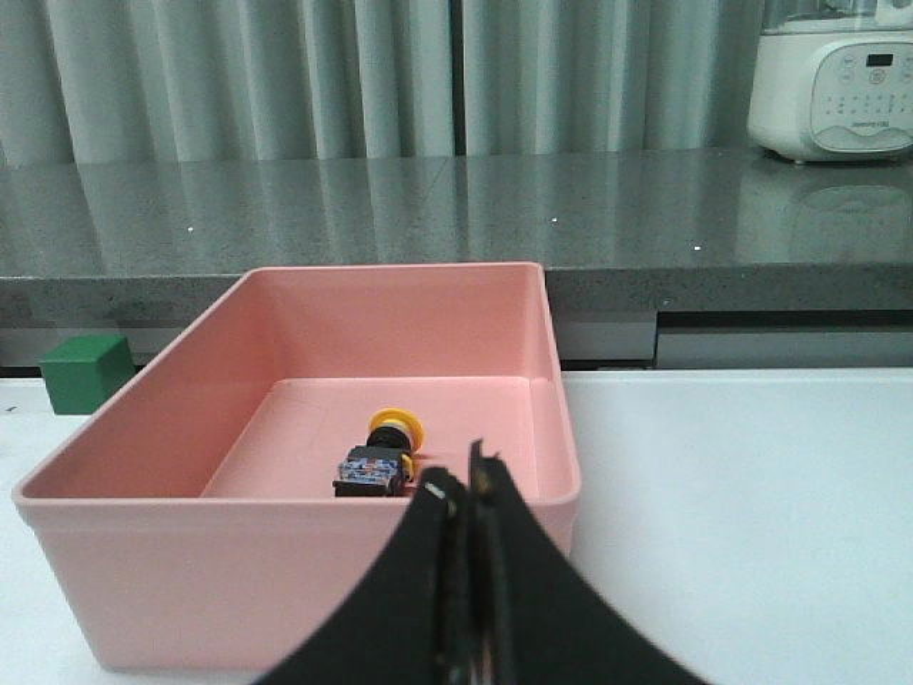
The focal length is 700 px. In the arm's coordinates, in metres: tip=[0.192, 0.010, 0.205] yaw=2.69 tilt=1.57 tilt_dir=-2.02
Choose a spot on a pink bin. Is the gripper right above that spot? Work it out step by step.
Pink bin: at (194, 534)
Spot straight below the gripper: below the image
Offset right in the image ~ -0.118 m
Offset up in the image ~ 0.146 m
Image right, in the arm's axes = (cos(yaw), sin(yaw)) = (cos(2.69), sin(2.69)) = (-0.900, 0.436)
Image up, in the arm's axes = (-sin(yaw), cos(yaw)) = (-0.436, -0.900)
Move = offset right * image right + offset up * image up = -0.118 * (-0.900, 0.436) + 0.146 * (-0.436, -0.900) = (0.043, -0.183) m
New position = tip + move = (0.192, 0.010) + (0.043, -0.183) = (0.235, -0.173) m
Distance to move = sqrt(0.043**2 + (-0.183)**2) = 0.188 m
Lined up (within 0.02 m)? 0.188 >= 0.02, so no
